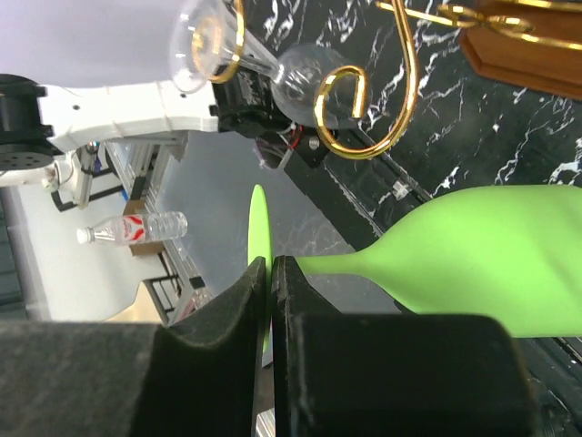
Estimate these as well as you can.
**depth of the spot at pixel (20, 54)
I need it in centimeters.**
58 centimetres

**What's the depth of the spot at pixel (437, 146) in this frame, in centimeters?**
40 centimetres

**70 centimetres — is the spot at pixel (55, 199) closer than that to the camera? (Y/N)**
N

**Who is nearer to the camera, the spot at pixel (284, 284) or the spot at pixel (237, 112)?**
The spot at pixel (284, 284)

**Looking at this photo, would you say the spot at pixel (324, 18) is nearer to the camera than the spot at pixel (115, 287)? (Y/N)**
Y

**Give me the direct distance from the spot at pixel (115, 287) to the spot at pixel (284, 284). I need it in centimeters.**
255 centimetres

